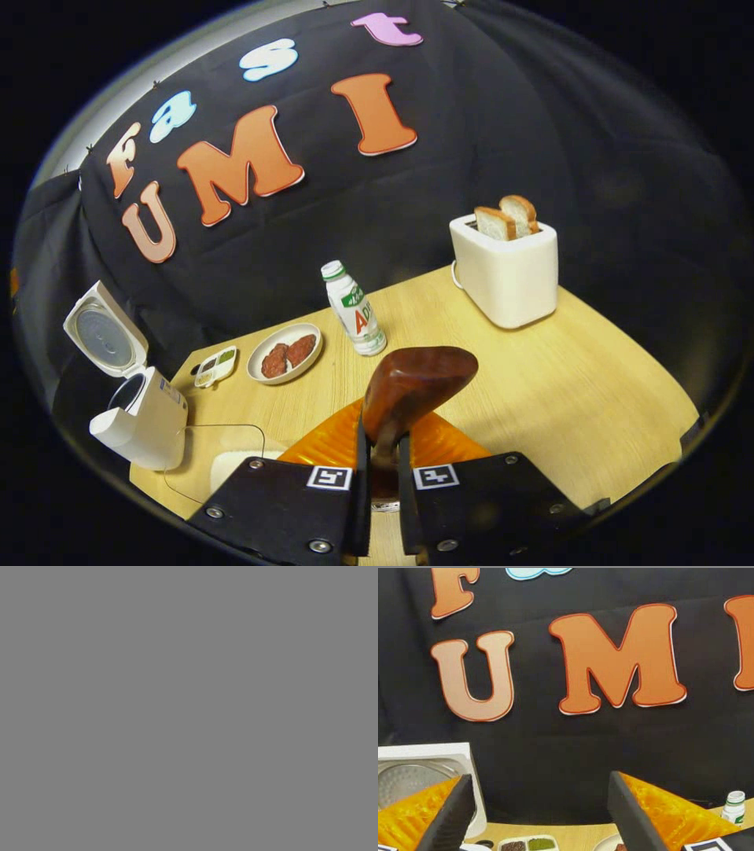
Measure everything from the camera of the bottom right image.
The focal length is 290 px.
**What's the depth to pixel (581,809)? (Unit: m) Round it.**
About 0.88m from the camera.

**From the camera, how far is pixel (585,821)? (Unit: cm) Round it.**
Pixel (585,821) sits about 89cm away.

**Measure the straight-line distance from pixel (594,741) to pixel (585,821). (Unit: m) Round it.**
approx 0.32m

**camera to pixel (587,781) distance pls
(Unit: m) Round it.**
I'd say 0.86m.

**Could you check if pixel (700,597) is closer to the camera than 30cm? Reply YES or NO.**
NO

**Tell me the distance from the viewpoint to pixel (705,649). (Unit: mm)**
It's roughly 705mm from the lens.

